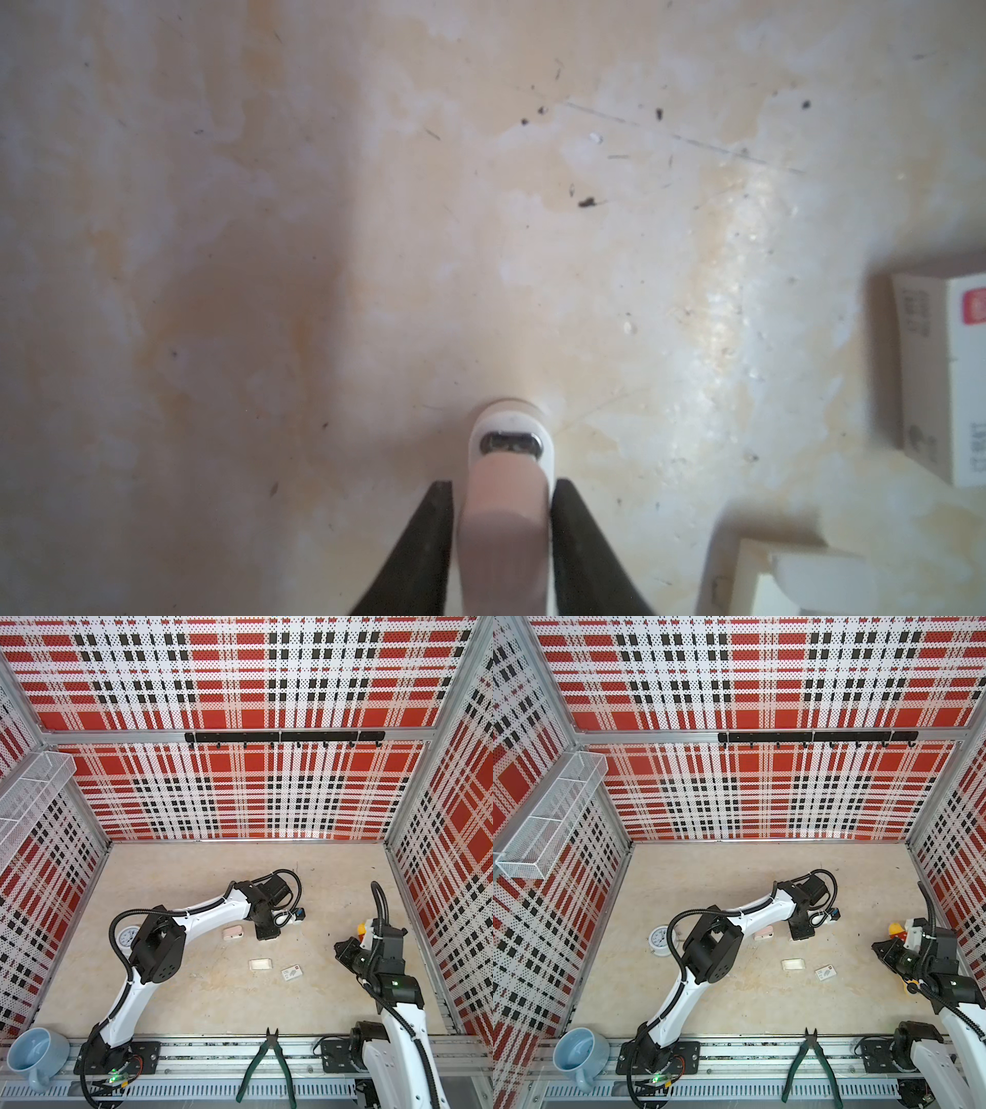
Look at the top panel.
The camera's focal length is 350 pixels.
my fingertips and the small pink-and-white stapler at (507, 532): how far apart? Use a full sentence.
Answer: The separation between the fingertips and the small pink-and-white stapler at (507, 532) measures 1.6 cm.
